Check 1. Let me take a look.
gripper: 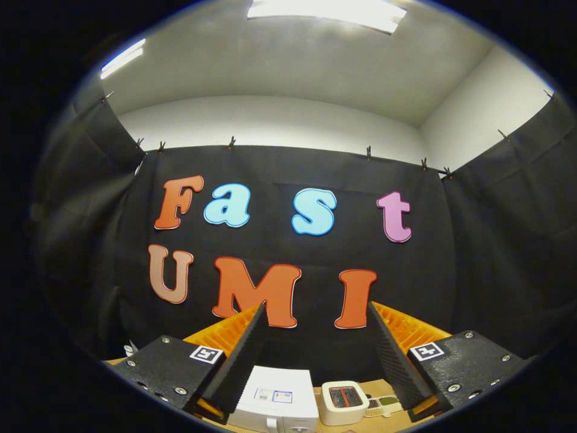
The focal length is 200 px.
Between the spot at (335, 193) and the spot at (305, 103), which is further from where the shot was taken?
spot at (305, 103)

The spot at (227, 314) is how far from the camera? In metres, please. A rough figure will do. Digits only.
0.65

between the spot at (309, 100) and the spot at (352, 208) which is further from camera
spot at (309, 100)

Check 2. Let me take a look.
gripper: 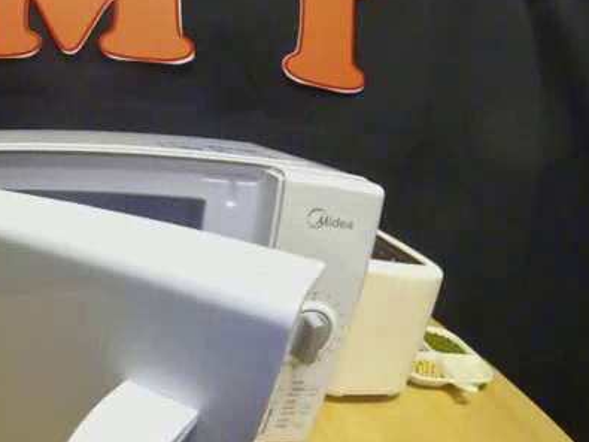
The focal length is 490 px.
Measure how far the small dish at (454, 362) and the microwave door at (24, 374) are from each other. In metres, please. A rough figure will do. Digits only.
0.58

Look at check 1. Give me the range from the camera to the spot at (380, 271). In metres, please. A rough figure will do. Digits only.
0.67

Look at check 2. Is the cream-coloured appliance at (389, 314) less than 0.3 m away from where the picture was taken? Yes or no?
No

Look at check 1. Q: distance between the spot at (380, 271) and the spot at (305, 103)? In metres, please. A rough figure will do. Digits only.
2.86

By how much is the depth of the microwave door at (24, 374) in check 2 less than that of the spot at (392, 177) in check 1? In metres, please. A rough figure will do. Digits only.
0.75

